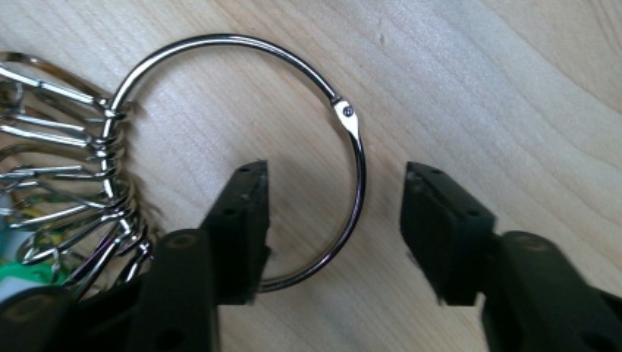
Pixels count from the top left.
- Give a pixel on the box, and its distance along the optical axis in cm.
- Not in view.
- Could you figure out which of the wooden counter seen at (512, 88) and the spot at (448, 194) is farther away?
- The wooden counter seen at (512, 88).
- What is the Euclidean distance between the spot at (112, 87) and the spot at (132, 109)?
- Approx. 1.0 cm.
